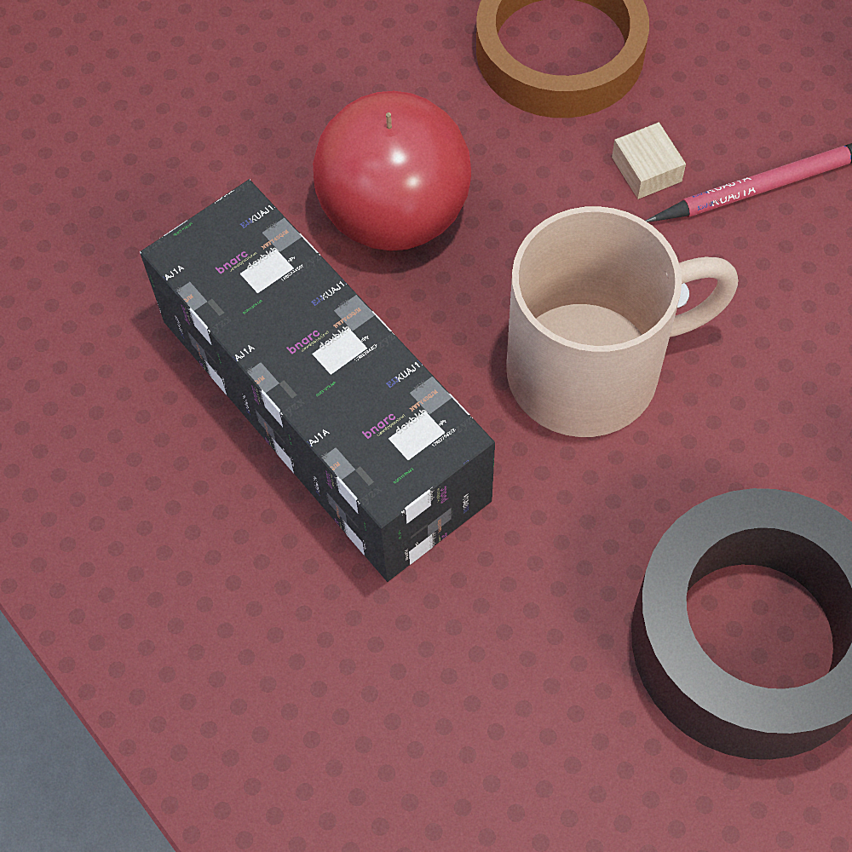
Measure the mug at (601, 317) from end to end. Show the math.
Actual size ≈ 9.0 cm
Endpoints: (517, 251), (661, 365)
Apparent size = √((661 − 517)² + (365 − 251)²) = 184 px
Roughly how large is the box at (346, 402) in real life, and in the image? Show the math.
Actual size ≈ 20.1 cm
Endpoints: (189, 219), (455, 528)
Apparent size = √((455 − 189)² + (528 − 219)²) = 408 px
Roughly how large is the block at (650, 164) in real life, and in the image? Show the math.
Actual size ≈ 3.5 cm
Endpoints: (631, 133), (666, 188)
Apparent size = √((666 − 631)² + (188 − 133)²) = 65 px
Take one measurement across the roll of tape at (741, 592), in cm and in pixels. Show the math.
Actual size ≈ 12.2 cm
Endpoints: (741, 490), (741, 757)
Apparent size = 757 − 490 = 267 px
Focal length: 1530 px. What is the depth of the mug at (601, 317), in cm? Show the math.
Distance from the camera = focal length × actual size ÷ apparent size = 1530 × 9.0 ÷ 184 = 74.8 cm
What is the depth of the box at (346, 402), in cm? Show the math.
Distance from the camera = focal length × actual size ÷ apparent size = 1530 × 20.1 ÷ 408 = 75.4 cm
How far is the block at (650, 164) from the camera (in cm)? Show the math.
Distance from the camera = focal length × actual size ÷ apparent size = 1530 × 3.5 ÷ 65 = 82.4 cm
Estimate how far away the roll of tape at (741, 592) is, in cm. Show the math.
Distance from the camera = focal length × actual size ÷ apparent size = 1530 × 12.2 ÷ 267 = 69.9 cm
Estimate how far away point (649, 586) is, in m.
0.691
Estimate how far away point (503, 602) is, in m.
0.739
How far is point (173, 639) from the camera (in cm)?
73.4
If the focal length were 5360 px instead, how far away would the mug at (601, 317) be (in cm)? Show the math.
Distance from the camera = focal length × actual size ÷ apparent size = 5360 × 9.0 ÷ 184 = 262.2 cm
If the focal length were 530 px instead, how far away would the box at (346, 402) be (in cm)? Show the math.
Distance from the camera = focal length × actual size ÷ apparent size = 530 × 20.1 ÷ 408 = 26.1 cm
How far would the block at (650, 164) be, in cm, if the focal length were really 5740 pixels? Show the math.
Distance from the camera = focal length × actual size ÷ apparent size = 5740 × 3.5 ÷ 65 = 309.1 cm
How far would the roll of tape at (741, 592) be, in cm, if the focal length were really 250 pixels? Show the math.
Distance from the camera = focal length × actual size ÷ apparent size = 250 × 12.2 ÷ 267 = 11.4 cm
